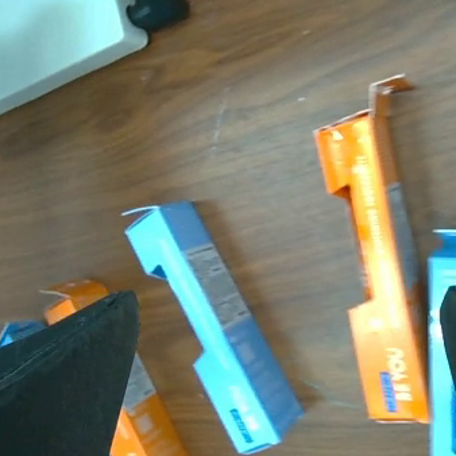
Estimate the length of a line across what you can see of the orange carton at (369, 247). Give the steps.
Physical size ≈ 16.1 cm
Edges: (362, 110), (380, 420)
Size in the image = √((380 - 362)² + (420 - 110)²) = 311 px
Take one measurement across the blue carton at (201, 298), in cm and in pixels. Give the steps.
Physical size ≈ 16.0 cm
Edges: (153, 206), (276, 443)
Size in the image = √((276 - 153)² + (443 - 206)²) = 267 px
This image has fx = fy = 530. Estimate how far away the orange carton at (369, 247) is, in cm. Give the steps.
Depth = focal length · physical size / size in the image = 530 · 16.1 / 311 = 27.4 cm
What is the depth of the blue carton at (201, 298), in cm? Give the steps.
Depth = focal length · physical size / size in the image = 530 · 16.0 / 267 = 31.8 cm
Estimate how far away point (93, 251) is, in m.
0.404
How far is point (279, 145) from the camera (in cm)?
32.1
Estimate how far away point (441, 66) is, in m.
0.273
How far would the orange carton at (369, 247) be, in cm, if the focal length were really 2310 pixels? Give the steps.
Depth = focal length · physical size / size in the image = 2310 · 16.1 / 311 = 119.6 cm
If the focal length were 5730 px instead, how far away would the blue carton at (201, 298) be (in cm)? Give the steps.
Depth = focal length · physical size / size in the image = 5730 · 16.0 / 267 = 343.4 cm
